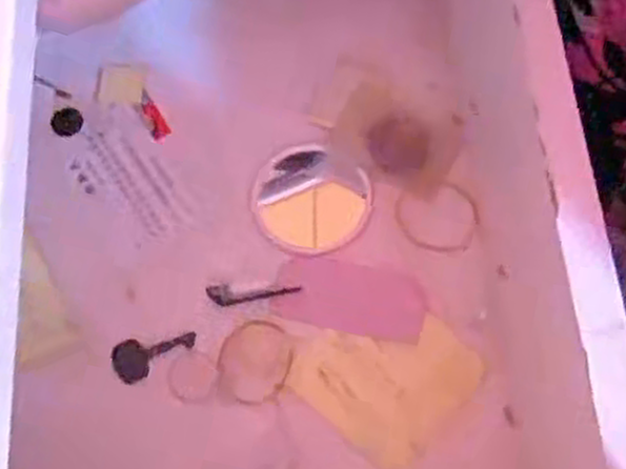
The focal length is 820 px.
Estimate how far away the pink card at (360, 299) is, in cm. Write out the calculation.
Edges: (282, 278), (429, 310)
Actual size: about 7.8 cm
Apparent size = sqrt((429 - 282)^2 + (310 - 278)^2) = 150 px
Depth = focal length * actual size / apparent size = 820 * 7.8 / 150 = 42.6 cm
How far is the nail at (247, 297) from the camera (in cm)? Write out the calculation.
Edges: (205, 291), (302, 291)
Actual size: about 5.0 cm
Apparent size = 302 - 205 = 97 px
Depth = focal length * actual size / apparent size = 820 * 5.0 / 97 = 42.3 cm
